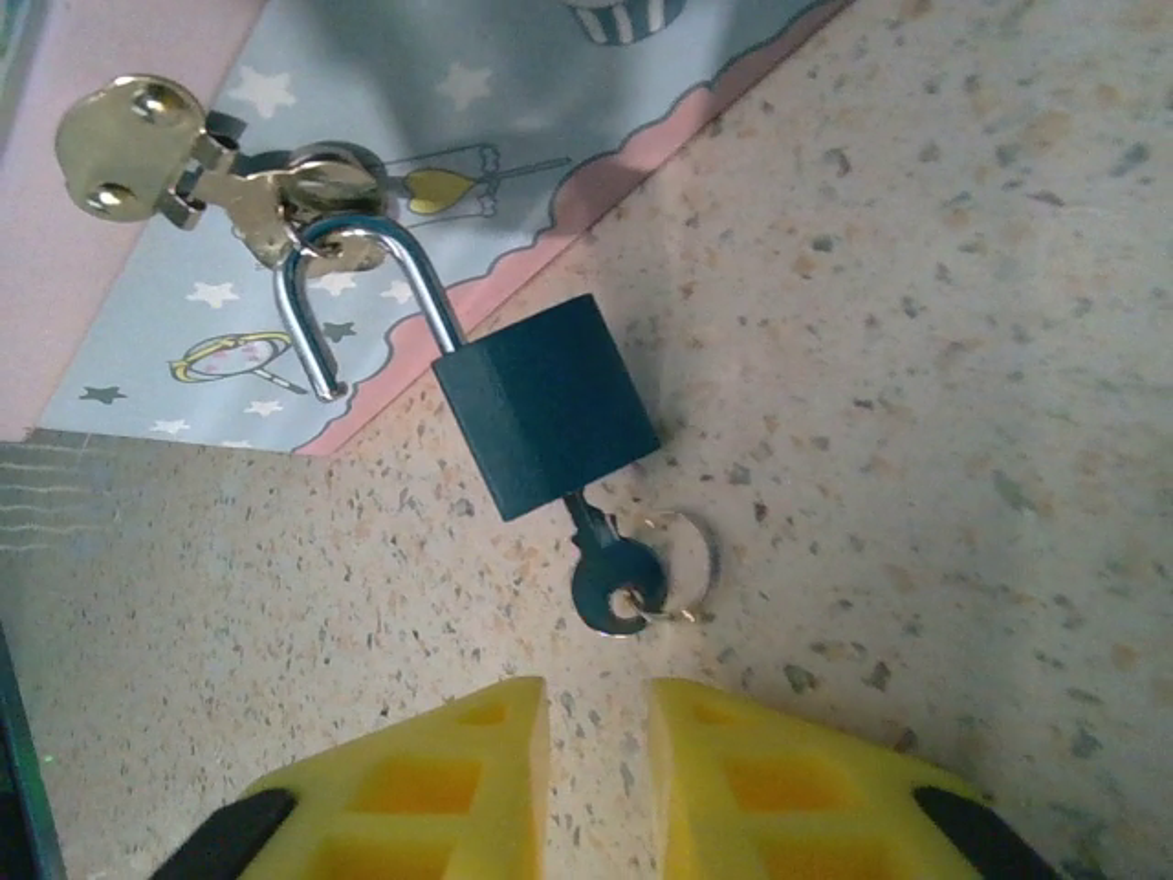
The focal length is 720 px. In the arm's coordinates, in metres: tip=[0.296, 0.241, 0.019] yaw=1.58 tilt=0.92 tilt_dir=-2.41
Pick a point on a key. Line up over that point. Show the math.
Key: at (605, 583)
Going straight down, the gripper lands at: (657, 701)
Error right in the image ≈ -0.003 m
Error up in the image ≈ 0.017 m
Image right, in the arm's axes = (cos(yaw), sin(yaw)) = (cos(1.58), sin(1.58)) = (-0.009, 1.000)
Image up, in the arm's axes = (-sin(yaw), cos(yaw)) = (-1.000, -0.009)
Move = error right × image right + error up × image up = -0.003 × (-0.009, 1.000) + 0.017 × (-1.000, -0.009) = (-0.017, -0.003) m
Target = tip + move = (0.296, 0.241) + (-0.017, -0.003) = (0.279, 0.238) m
Distance to move = √((-0.017)² + (-0.003)²) = 0.017 m
Lined up already (within 0.02 m)? 0.017 < 0.02, so yes
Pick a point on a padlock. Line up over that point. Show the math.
Padlock: at (545, 428)
Going straight down, the gripper lands at: (657, 701)
Error right in the image ≈ -0.002 m
Error up in the image ≈ 0.037 m
Image right, in the arm's axes = (cos(yaw), sin(yaw)) = (cos(1.58), sin(1.58)) = (-0.009, 1.000)
Image up, in the arm's axes = (-sin(yaw), cos(yaw)) = (-1.000, -0.009)
Move = error right × image right + error up × image up = -0.002 × (-0.009, 1.000) + 0.037 × (-1.000, -0.009) = (-0.037, -0.002) m
Target = tip + move = (0.296, 0.241) + (-0.037, -0.002) = (0.259, 0.239) m
Distance to move = √((-0.037)² + (-0.002)²) = 0.037 m
Lined up already (within 0.02 m)? 0.037 ≥ 0.02, so no
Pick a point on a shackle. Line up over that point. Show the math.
Shackle: at (426, 290)
Going straight down, the gripper lands at: (657, 701)
Error right in the image ≈ -0.013 m
Error up in the image ≈ 0.056 m
Image right, in the arm's axes = (cos(yaw), sin(yaw)) = (cos(1.58), sin(1.58)) = (-0.009, 1.000)
Image up, in the arm's axes = (-sin(yaw), cos(yaw)) = (-1.000, -0.009)
Move = error right × image right + error up × image up = -0.013 × (-0.009, 1.000) + 0.056 × (-1.000, -0.009) = (-0.056, -0.014) m
Target = tip + move = (0.296, 0.241) + (-0.056, -0.014) = (0.240, 0.227) m
Distance to move = √((-0.056)² + (-0.014)²) = 0.058 m
Lined up already (within 0.02 m)? 0.058 ≥ 0.02, so no
